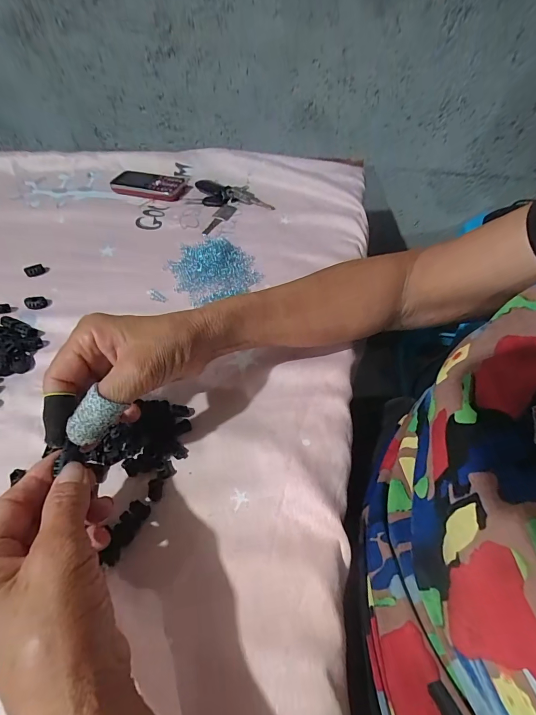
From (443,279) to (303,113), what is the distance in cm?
56.5

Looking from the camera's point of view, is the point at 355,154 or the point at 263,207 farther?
the point at 355,154

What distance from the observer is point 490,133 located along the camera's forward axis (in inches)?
23.59

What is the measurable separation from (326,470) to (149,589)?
0.144 metres

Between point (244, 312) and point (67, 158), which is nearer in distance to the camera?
point (244, 312)

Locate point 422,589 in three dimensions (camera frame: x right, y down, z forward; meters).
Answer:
(0.090, 0.136, 0.205)

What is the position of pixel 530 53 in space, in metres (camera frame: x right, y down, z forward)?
(0.387, -0.448, 0.518)

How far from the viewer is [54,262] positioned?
45.4 centimetres

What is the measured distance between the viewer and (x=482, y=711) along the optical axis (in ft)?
0.560

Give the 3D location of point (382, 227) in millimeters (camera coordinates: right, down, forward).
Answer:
(253, -289, 779)

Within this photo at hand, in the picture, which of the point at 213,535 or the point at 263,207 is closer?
the point at 213,535

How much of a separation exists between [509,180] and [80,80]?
0.856 meters

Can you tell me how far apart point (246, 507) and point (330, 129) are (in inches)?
27.93

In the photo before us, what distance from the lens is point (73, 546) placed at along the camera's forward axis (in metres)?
0.170

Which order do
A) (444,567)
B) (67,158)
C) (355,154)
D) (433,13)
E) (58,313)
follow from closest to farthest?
(444,567) < (58,313) < (433,13) < (67,158) < (355,154)

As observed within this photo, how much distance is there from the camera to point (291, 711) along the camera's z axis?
19.1 cm

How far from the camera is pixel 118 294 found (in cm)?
41.9

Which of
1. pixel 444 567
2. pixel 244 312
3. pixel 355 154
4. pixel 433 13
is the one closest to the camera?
pixel 444 567

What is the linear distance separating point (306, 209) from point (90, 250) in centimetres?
30.5

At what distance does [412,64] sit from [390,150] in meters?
0.128

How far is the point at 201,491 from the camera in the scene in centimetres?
26.7

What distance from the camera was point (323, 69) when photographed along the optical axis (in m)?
0.630

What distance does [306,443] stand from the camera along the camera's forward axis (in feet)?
0.928
